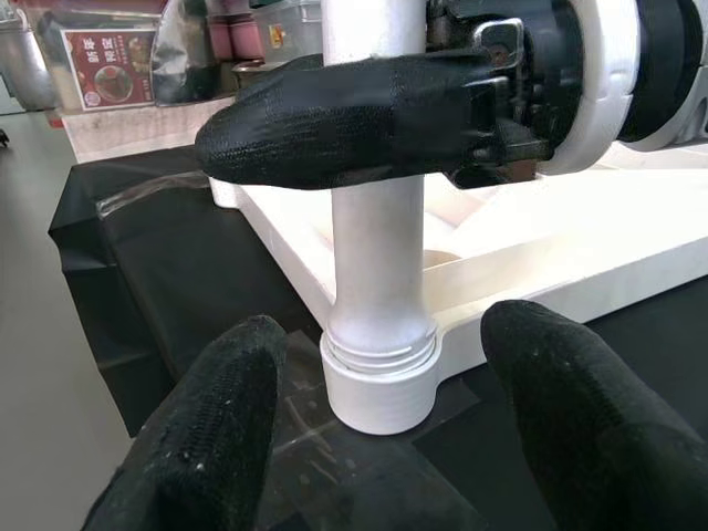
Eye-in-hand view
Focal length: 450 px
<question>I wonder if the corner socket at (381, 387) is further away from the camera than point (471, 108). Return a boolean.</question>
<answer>True</answer>
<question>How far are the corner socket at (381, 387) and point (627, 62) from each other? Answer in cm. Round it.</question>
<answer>15 cm.</answer>
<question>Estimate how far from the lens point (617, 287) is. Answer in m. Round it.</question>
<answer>0.25 m.</answer>
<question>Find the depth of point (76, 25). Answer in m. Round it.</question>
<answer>1.02 m.</answer>
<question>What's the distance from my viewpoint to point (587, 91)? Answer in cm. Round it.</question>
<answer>11 cm.</answer>
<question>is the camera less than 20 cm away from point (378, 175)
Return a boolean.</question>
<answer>True</answer>
